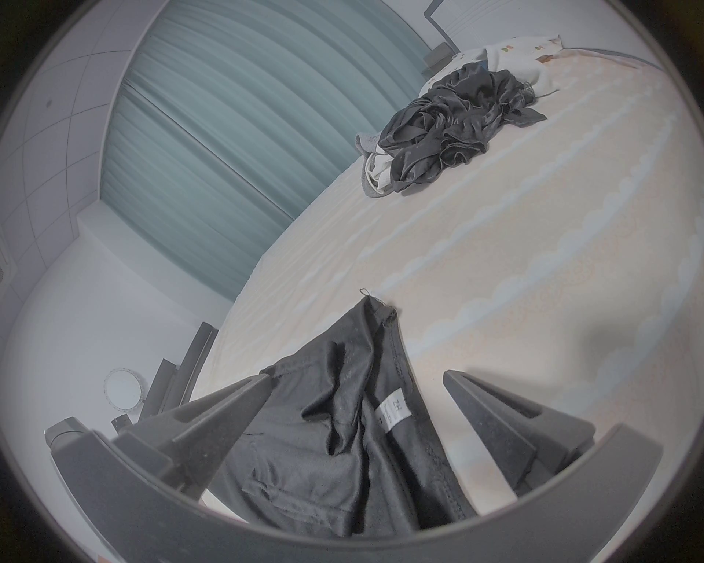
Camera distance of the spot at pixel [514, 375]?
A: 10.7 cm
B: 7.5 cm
B: 7.5 cm

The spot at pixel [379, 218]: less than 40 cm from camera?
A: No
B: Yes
B: Yes

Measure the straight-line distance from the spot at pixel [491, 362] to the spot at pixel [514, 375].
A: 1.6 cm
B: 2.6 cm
A: 1.6 cm

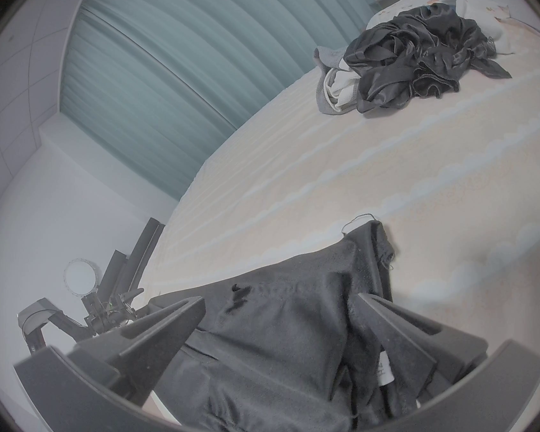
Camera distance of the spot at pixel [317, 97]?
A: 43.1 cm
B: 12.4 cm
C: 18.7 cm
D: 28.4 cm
D: 28.4 cm

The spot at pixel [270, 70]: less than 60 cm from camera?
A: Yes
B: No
B: No

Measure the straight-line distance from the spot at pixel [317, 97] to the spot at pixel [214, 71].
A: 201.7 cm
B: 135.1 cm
B: 135.1 cm

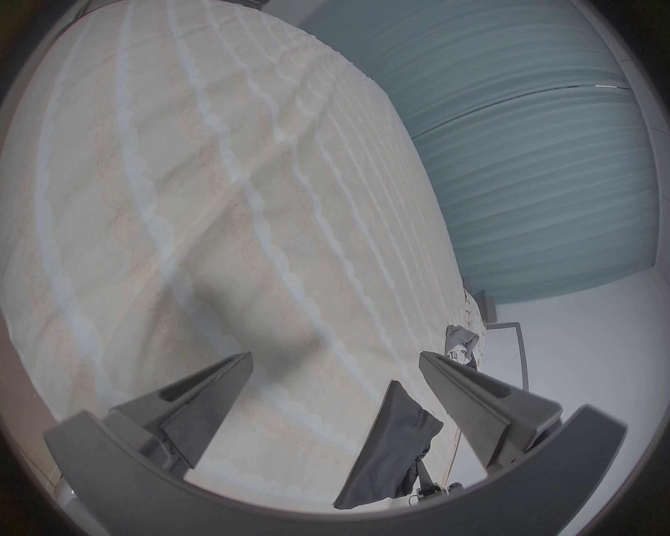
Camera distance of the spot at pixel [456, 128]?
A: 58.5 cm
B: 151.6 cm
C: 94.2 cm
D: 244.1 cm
C: 94.2 cm

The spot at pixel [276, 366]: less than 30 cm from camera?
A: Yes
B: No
A: Yes

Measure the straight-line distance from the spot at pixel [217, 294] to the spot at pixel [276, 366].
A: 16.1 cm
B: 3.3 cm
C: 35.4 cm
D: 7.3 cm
D: 7.3 cm

